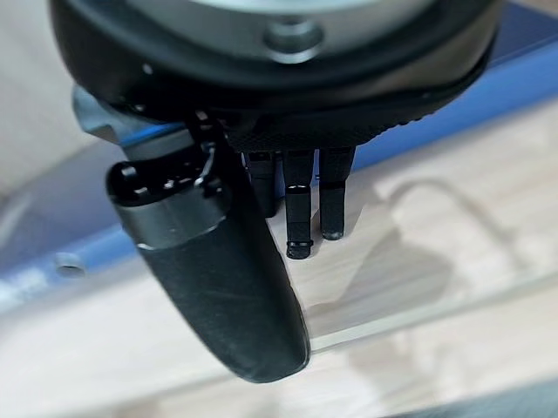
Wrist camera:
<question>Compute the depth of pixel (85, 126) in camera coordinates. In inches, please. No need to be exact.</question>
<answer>about 2 in</answer>
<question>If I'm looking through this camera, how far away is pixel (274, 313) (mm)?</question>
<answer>about 69 mm</answer>
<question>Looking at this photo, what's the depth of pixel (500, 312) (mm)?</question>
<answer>about 98 mm</answer>
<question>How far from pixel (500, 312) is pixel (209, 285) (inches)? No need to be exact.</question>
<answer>about 4 in</answer>
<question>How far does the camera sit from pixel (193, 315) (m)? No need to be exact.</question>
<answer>about 0.06 m</answer>
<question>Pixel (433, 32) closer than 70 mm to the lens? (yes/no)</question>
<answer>yes</answer>
